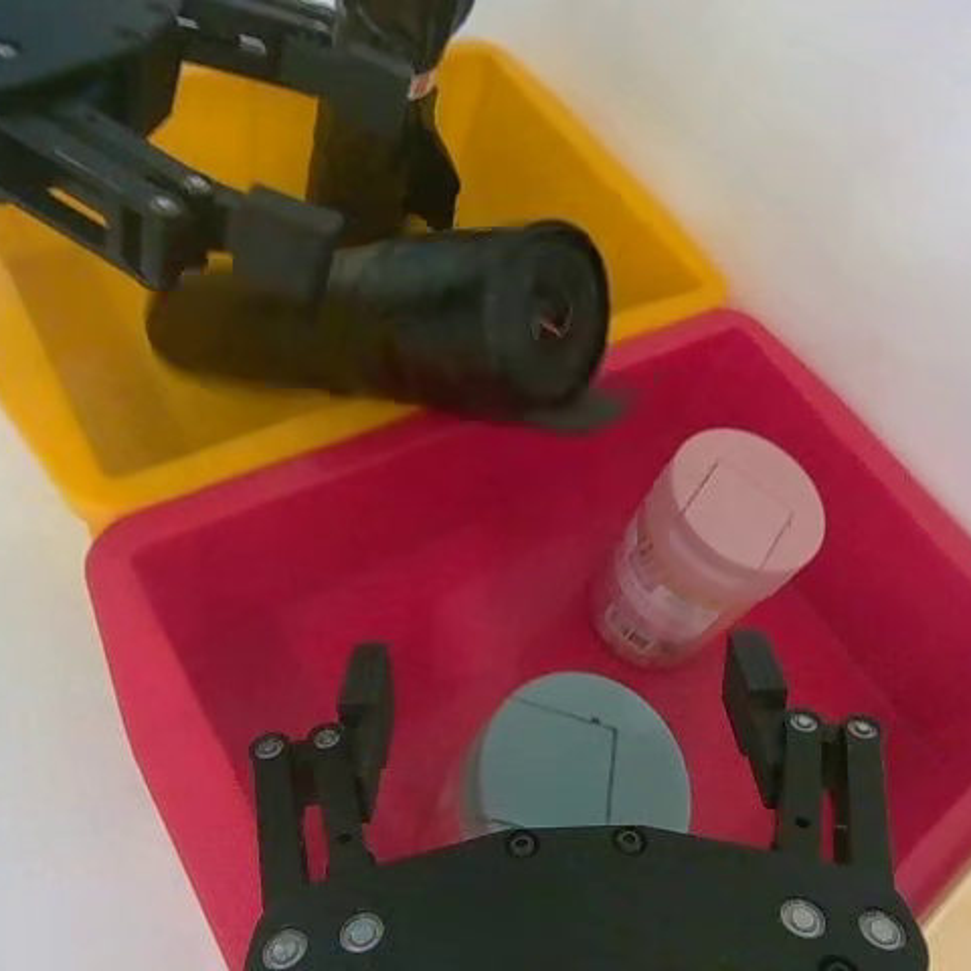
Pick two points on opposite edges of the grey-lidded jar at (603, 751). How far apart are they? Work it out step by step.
Actual size ≈ 4.8 cm
Edges: (473, 753), (680, 750)
Apparent size = √((680 − 473)² + (753 − 750)²) = 207 px
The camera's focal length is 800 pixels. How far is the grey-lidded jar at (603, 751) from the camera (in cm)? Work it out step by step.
Depth = focal length × actual size / apparent size = 800 × 4.8 / 207 = 18.6 cm
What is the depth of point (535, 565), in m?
0.29
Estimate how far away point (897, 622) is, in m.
0.28
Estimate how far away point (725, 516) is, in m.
0.22
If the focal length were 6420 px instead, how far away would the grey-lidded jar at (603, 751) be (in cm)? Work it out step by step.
Depth = focal length × actual size / apparent size = 6420 × 4.8 / 207 = 148.9 cm
